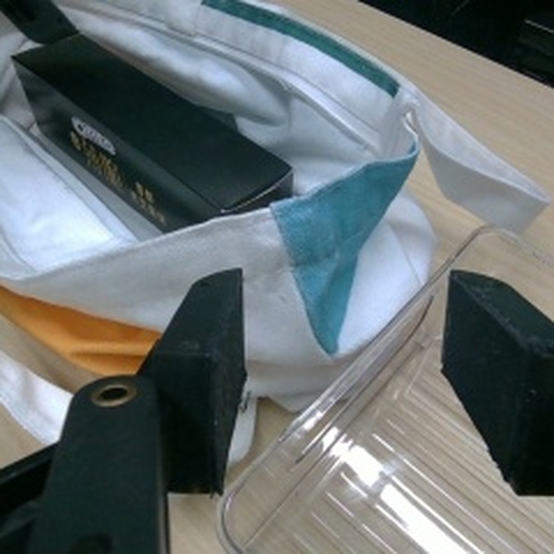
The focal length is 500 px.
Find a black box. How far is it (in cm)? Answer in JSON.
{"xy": [174, 160], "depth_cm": 24.6}
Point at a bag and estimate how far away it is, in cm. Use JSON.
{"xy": [331, 250], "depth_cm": 16.9}
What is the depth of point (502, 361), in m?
0.078
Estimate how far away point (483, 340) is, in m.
0.084
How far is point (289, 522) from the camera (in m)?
0.195
